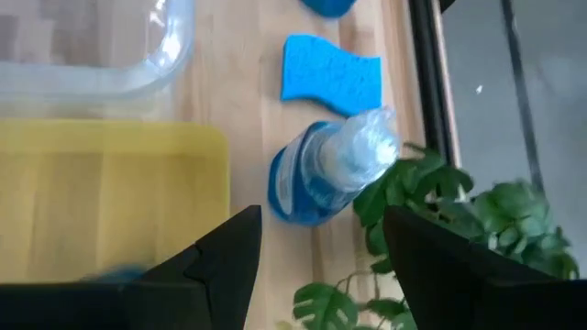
- point column 409, row 105 distance from lens: 33.3cm.
- Euclidean point column 409, row 105–point column 160, row 279: 32.7cm.
- range to point column 316, row 48: 29.7cm.
- less depth (point column 238, row 135 vs point column 409, row 194): Point column 409, row 194.
